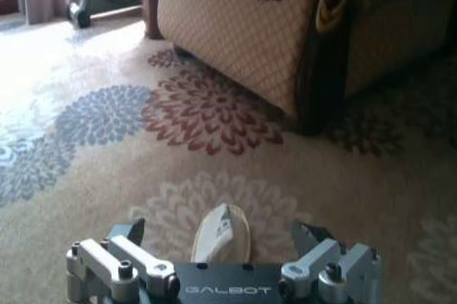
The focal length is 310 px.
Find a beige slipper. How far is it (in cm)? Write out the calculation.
Pixel: (222, 241)
Opposite edges: (197, 233), (250, 233)
Span in pixels = 250 - 197 = 53 px
Actual span ~ 10.4 cm
Depth = focal length * actual span / span in pixels = 310 * 10.4 / 53 = 60.8 cm
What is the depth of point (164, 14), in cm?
140.1
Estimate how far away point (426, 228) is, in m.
0.609
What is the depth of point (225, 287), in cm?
12.3
